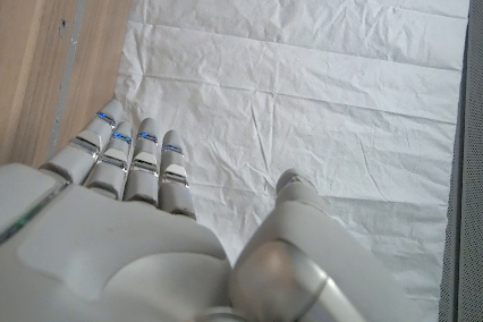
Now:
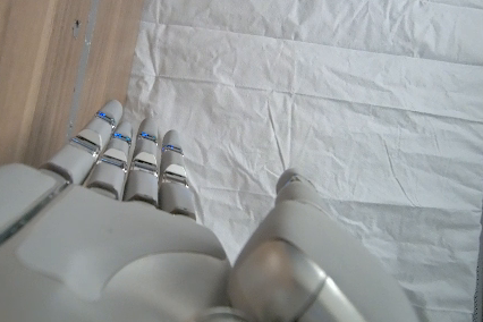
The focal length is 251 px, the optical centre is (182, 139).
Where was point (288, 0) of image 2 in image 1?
[271, 4]
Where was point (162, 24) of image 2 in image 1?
[149, 24]
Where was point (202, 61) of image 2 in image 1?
[188, 61]
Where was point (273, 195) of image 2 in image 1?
[258, 192]
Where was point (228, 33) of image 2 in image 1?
[213, 34]
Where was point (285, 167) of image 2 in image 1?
[267, 164]
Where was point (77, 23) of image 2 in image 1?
[64, 23]
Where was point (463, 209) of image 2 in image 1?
[431, 203]
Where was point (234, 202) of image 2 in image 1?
[218, 197]
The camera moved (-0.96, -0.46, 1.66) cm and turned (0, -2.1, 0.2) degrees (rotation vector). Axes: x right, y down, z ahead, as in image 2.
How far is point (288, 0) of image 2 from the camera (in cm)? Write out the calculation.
Same point in image 1: (271, 4)
Lens distortion: small, but non-square pixels can throw off triangulation
Depth ≈ 55.6 cm
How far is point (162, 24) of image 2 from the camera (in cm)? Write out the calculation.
Same point in image 1: (149, 24)
Lens distortion: small, but non-square pixels can throw off triangulation
Depth ≈ 53.7 cm
